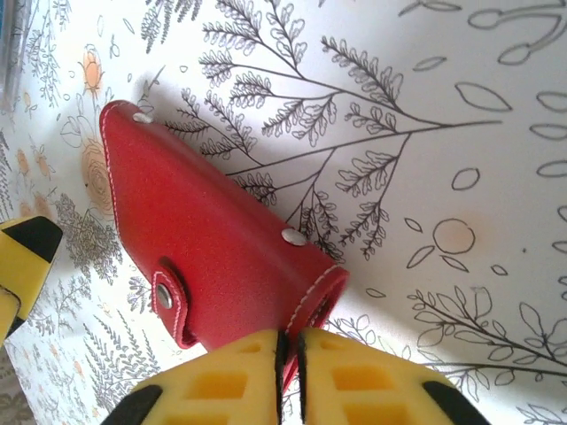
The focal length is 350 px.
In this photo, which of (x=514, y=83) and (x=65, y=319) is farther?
(x=65, y=319)

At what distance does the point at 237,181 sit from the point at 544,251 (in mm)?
87

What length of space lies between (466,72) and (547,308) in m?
0.053

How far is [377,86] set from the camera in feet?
0.270

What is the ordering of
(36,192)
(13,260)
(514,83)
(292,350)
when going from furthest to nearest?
1. (36,192)
2. (13,260)
3. (292,350)
4. (514,83)

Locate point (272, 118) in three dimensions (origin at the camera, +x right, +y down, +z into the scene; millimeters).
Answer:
(-4, -28, 104)

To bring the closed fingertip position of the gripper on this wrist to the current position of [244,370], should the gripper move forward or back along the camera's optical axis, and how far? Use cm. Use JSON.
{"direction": "back", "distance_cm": 2.4}

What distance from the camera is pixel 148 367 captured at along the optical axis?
0.208 m

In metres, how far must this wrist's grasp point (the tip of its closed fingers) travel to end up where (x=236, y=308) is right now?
0.020

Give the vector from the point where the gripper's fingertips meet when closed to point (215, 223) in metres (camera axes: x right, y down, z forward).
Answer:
(-0.021, -0.032, 0.003)

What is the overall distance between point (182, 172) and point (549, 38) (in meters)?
0.090

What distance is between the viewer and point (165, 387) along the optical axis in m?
0.062

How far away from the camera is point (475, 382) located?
0.086m

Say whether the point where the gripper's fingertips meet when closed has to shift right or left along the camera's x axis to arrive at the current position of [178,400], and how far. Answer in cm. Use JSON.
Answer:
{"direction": "left", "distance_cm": 1.9}

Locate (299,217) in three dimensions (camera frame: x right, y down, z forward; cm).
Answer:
(0.4, 0.2, 10.7)

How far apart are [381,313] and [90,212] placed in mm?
176

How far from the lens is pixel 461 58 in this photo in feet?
0.231

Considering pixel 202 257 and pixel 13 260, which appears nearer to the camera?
pixel 202 257

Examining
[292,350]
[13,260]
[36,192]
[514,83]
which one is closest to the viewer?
[514,83]

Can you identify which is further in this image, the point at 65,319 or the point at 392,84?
the point at 65,319

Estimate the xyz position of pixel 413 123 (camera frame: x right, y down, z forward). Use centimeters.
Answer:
(2.9, -2.0, 8.0)

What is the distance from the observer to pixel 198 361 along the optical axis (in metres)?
0.071

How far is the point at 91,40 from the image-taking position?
0.501ft

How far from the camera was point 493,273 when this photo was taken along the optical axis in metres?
0.077

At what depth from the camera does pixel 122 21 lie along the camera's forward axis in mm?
136

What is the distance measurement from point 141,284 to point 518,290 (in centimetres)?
17.0
